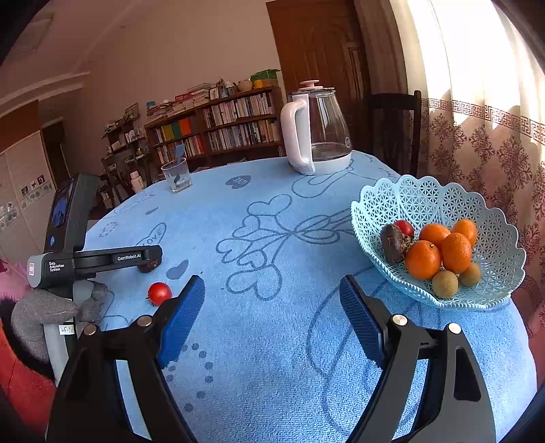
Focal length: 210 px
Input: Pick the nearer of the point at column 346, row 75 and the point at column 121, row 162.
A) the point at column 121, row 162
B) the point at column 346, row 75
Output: B
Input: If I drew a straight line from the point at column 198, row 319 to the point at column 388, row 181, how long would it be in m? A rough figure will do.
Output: 0.3 m
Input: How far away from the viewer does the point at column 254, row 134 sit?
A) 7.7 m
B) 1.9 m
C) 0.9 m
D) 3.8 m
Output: B
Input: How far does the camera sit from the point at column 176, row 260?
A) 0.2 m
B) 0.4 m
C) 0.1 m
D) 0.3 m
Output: D
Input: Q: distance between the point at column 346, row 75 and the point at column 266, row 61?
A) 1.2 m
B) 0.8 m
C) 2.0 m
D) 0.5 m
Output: B
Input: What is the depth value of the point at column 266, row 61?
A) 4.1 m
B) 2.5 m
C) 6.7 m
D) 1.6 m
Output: D
